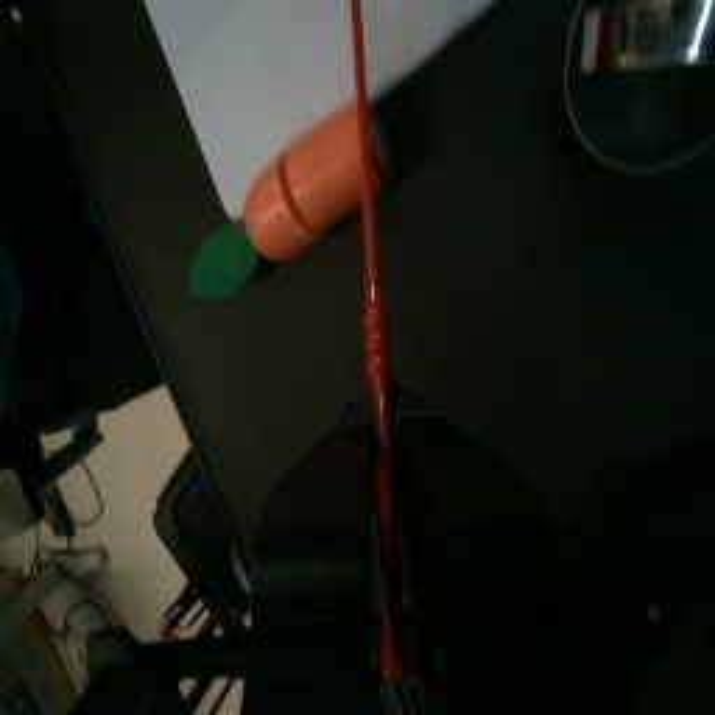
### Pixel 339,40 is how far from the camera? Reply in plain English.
Roughly 209 mm from the viewpoint.

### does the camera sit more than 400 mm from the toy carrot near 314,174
nope

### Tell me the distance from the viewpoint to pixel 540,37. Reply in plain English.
That's 175 mm.

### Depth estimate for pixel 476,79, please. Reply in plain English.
Roughly 191 mm from the viewpoint.

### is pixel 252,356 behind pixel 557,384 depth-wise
yep

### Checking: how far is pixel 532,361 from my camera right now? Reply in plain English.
Close to 212 mm.

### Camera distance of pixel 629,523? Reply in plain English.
208 mm from the camera.

